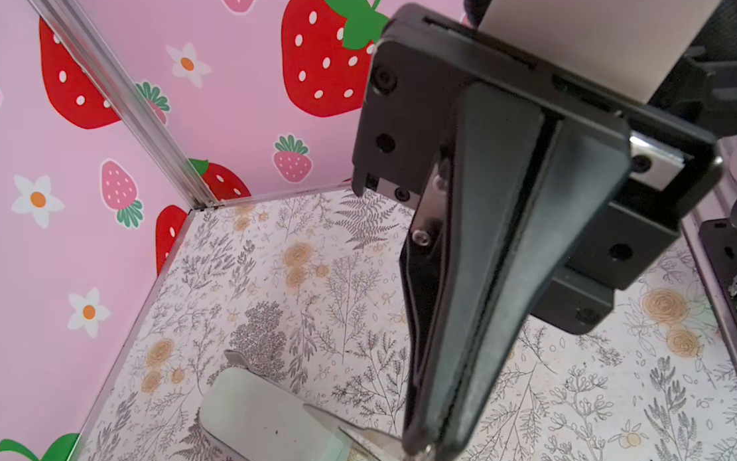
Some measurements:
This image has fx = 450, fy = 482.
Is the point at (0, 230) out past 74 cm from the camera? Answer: no
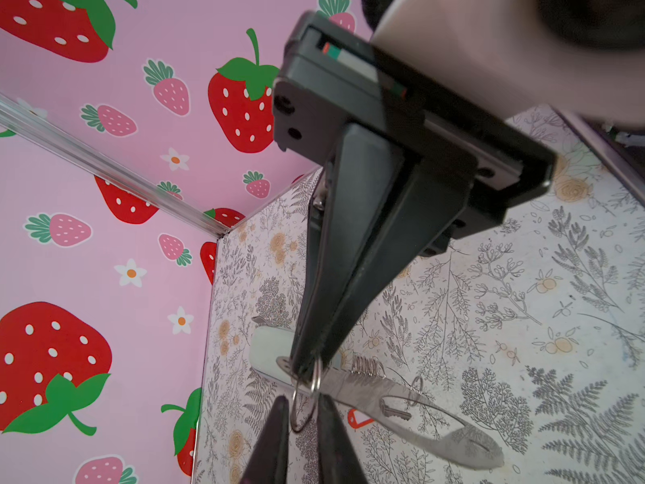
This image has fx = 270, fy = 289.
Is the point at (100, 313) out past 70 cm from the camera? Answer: no
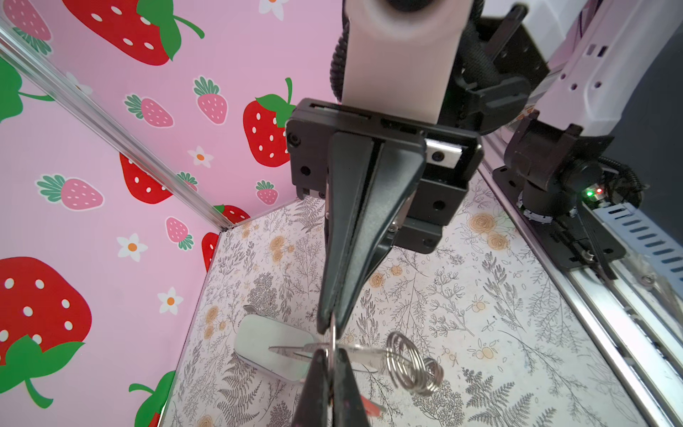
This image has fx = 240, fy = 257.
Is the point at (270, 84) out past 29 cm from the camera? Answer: yes
